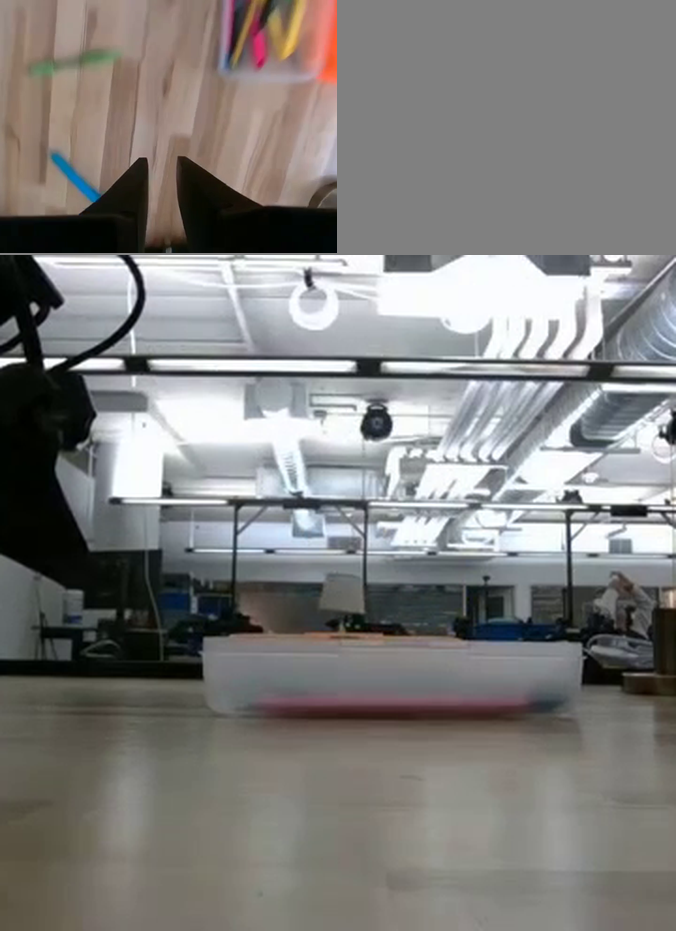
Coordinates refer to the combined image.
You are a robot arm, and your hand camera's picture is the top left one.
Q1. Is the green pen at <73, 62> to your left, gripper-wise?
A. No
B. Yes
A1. B

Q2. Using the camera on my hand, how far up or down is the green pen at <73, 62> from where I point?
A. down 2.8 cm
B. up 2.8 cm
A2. B

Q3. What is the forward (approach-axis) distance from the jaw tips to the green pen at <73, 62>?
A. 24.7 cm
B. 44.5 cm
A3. A

